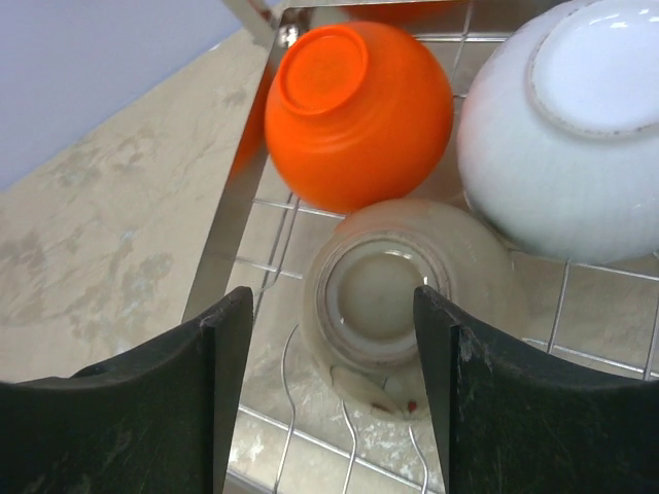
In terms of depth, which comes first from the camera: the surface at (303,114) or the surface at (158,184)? surface at (303,114)
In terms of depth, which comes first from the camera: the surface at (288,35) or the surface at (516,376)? surface at (516,376)
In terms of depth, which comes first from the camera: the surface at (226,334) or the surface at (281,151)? surface at (226,334)
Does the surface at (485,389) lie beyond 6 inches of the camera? No
